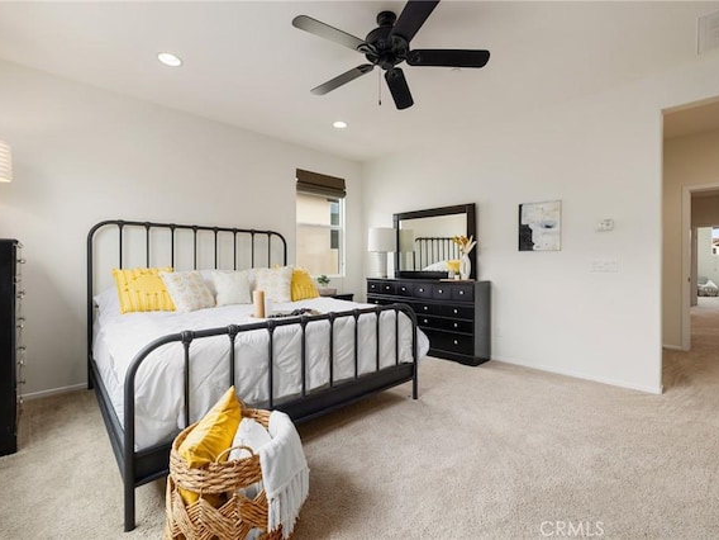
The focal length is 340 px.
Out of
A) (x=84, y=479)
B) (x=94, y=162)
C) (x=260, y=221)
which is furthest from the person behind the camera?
(x=260, y=221)

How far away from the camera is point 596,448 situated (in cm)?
210

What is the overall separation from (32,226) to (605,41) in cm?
473

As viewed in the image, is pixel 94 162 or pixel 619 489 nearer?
pixel 619 489

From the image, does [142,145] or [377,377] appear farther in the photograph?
[142,145]

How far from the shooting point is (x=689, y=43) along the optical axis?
2502mm

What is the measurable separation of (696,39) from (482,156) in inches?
77.1

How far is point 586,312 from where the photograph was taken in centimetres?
340

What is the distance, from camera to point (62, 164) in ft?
9.73

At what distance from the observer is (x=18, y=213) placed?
9.12 ft

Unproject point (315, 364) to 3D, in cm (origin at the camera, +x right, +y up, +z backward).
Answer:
(-27, -60, -215)

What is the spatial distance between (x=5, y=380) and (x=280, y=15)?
2.81m

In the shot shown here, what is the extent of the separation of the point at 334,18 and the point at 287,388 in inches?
93.7

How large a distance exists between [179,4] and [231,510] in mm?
2747

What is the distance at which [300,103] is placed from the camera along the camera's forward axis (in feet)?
11.3

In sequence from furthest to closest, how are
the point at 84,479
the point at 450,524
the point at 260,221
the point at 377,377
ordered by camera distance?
1. the point at 260,221
2. the point at 377,377
3. the point at 84,479
4. the point at 450,524

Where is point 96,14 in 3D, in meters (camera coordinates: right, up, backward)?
(-1.69, 1.65, -2.20)

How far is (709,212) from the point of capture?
7.19 m

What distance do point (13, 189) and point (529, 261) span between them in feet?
15.9

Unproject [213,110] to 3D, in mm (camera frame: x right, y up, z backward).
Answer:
(-1556, 1696, -3626)

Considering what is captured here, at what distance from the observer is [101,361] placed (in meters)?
2.30

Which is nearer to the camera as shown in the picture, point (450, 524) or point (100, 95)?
point (450, 524)

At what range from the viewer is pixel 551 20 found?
2.25 m
